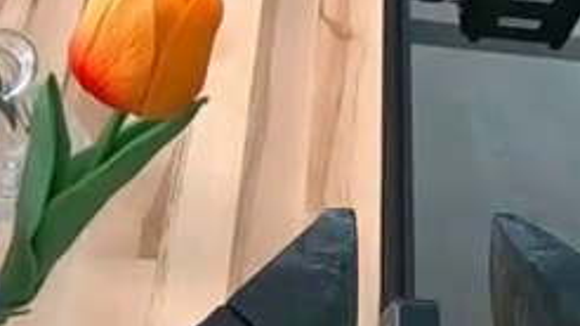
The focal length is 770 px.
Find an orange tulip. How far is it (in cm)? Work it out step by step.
Pixel: (152, 17)
Edges: (86, 8), (211, 50)
Span in pixels = sqrt((211 - 86)**2 + (50 - 8)**2) = 132 px
Real span ~ 3.1 cm
Depth = focal length * real span / span in pixels = 770 * 3.1 / 132 = 18.1 cm
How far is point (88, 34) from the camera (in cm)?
18.4
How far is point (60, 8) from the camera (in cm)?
57.2
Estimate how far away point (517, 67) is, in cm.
182.1
